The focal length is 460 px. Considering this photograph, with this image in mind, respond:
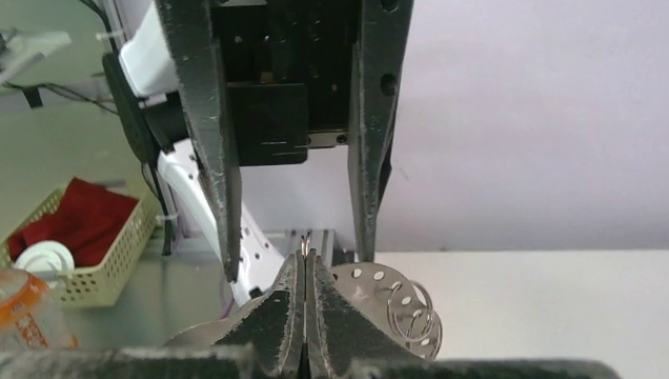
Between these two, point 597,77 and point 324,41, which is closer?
point 324,41

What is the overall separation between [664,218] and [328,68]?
2.608 feet

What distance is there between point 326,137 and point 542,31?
0.528 metres

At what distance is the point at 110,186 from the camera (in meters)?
0.896

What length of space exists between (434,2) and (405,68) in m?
0.095

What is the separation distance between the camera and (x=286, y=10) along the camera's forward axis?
0.194m

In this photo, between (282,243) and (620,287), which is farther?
(282,243)

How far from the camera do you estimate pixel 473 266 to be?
2.389 ft

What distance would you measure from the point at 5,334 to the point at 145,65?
34.9 centimetres

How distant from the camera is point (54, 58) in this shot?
68.8 centimetres

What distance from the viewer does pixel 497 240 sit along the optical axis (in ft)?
2.699

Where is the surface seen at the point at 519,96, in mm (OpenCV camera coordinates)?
(271, -136, 691)

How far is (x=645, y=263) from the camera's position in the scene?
2.336 ft

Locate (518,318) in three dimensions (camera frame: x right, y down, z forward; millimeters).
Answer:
(252, 178, 629)

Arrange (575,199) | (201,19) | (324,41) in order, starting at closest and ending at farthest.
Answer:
(201,19) < (324,41) < (575,199)

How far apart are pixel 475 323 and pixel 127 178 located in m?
0.688

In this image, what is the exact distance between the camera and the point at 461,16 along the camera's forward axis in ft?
2.102

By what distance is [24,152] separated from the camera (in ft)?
2.961

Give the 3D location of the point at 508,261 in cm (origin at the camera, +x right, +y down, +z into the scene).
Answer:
(27.7, 11.6, 73.4)

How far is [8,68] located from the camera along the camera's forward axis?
49.1 cm

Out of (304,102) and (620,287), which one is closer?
(304,102)

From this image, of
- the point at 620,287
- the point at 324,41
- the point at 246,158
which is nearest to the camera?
the point at 324,41

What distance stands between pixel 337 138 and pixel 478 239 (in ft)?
2.111
